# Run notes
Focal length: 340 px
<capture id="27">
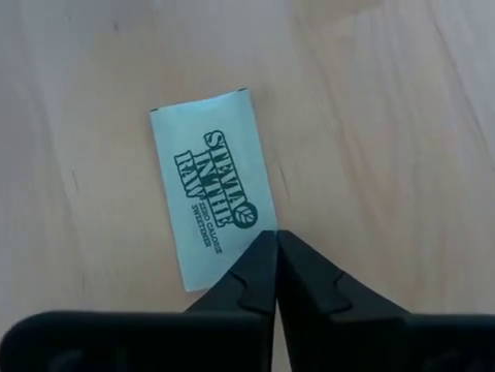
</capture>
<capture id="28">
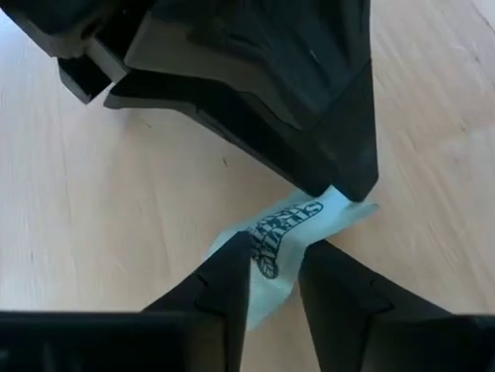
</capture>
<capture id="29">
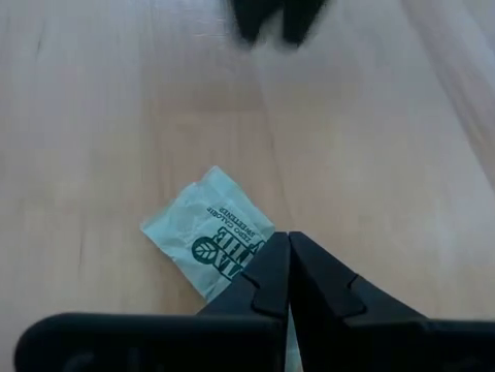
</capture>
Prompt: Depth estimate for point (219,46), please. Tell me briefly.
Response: Estimated at 128 millimetres.

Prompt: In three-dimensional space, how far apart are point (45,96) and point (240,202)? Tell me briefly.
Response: 70 millimetres

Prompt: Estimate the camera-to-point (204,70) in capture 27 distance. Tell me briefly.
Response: 103 millimetres.

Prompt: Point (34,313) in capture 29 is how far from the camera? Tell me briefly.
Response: About 82 millimetres from the camera.

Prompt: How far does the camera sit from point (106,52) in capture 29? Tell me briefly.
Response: The camera is 116 millimetres from point (106,52) in capture 29.

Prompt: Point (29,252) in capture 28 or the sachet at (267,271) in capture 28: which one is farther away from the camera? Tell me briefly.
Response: The farther one is point (29,252) in capture 28.

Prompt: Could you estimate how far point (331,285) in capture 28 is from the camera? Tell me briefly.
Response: Roughly 78 millimetres from the viewpoint.

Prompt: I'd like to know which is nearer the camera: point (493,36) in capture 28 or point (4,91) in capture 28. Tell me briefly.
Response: Point (493,36) in capture 28 is closest.

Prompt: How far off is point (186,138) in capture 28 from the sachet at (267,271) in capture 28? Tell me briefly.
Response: My estimate is 75 millimetres.

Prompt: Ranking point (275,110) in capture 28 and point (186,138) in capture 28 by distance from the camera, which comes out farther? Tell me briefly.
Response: Point (186,138) in capture 28.

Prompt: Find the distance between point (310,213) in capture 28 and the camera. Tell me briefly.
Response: Maybe 120 millimetres.

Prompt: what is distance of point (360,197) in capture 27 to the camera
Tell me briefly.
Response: 96 millimetres from the camera.

